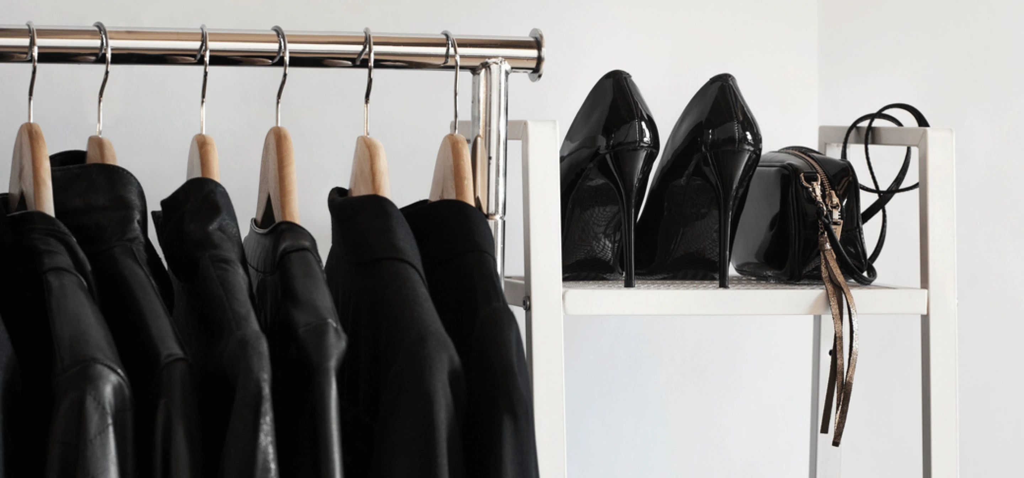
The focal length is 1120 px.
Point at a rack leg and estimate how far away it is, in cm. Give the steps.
Position in the image: (491, 146)
Edges: (488, 60), (500, 275)
Span in pixels = sqrt((500 - 488)**2 + (275 - 60)**2) = 215 px
True span ~ 19.4 cm
Depth = focal length * true span / span in pixels = 1120 * 19.4 / 215 = 101.1 cm
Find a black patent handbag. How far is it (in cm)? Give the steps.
Position in the image: (818, 239)
Edges: (812, 149), (833, 444)
Span in pixels = sqrt((833 - 812)**2 + (444 - 149)**2) = 296 px
True span ~ 29.2 cm
Depth = focal length * true span / span in pixels = 1120 * 29.2 / 296 = 110.5 cm
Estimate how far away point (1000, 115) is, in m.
1.319
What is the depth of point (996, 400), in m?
1.336
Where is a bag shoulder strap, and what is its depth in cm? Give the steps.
Position in the image: (870, 169)
Edges: (858, 281), (889, 105)
Span in pixels = sqrt((889 - 858)**2 + (281 - 105)**2) = 179 px
True span ~ 18.3 cm
Depth = focal length * true span / span in pixels = 1120 * 18.3 / 179 = 114.5 cm
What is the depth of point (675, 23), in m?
1.479
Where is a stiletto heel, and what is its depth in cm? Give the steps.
Position in the image: (605, 181)
Edges: (593, 280), (619, 71)
Span in pixels = sqrt((619 - 593)**2 + (280 - 71)**2) = 211 px
True span ~ 20.9 cm
Depth = focal length * true span / span in pixels = 1120 * 20.9 / 211 = 110.9 cm
